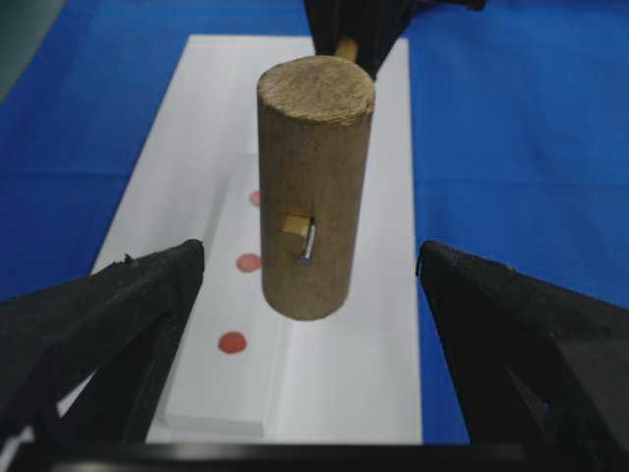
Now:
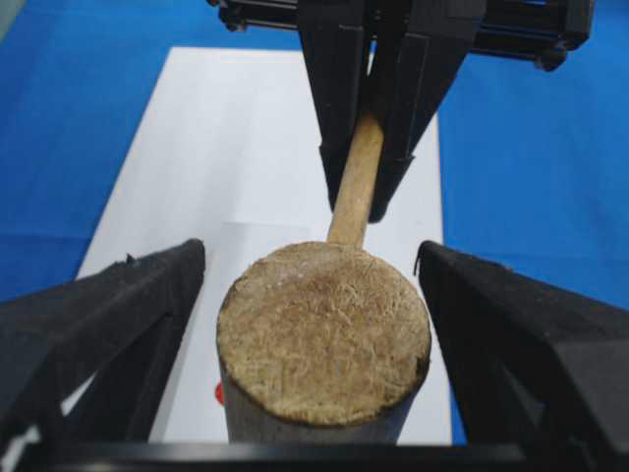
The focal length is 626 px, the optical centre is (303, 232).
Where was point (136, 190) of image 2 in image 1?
[164, 140]
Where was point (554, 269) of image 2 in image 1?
[504, 189]
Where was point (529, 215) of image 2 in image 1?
[485, 152]
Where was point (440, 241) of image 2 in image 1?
[412, 170]
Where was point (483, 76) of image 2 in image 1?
[450, 52]
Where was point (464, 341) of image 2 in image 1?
on the gripper
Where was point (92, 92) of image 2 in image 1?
[125, 71]
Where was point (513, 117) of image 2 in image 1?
[475, 82]
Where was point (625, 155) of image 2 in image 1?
[566, 107]
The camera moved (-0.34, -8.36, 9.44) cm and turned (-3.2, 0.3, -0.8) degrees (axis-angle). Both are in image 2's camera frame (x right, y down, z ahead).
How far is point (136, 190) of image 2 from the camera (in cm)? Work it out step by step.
Same point in image 1: (164, 140)
Lens distortion: small
Without the rotation = (164, 140) rotated by (3.2, -0.3, 0.8) degrees = (161, 102)
Shift in y = 102 - 190 = -88 px
Pixels from centre = 102 - 232 = -130 px
Depth = (focal length * move down - pixels from centre * move ahead) / shift = (626 * (-8.36) - (-130) * 9.44) / (-88) = (-5233.36 - (-1227.2)) / (-88) = -4006.16 / (-88) = 45.5 cm
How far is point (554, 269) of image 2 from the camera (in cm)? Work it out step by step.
Same point in image 1: (504, 189)
Lens distortion: small
Without the rotation = (504, 189) rotated by (3.2, -0.3, 0.8) degrees = (502, 157)
Shift in y = 157 - 269 = -112 px
Pixels from centre = 157 - 232 = -75 px
Depth = (focal length * move down - pixels from centre * move ahead) / shift = (626 * (-8.36) - (-75) * 9.44) / (-112) = (-5233.36 - (-708)) / (-112) = -4525.36 / (-112) = 40.4 cm
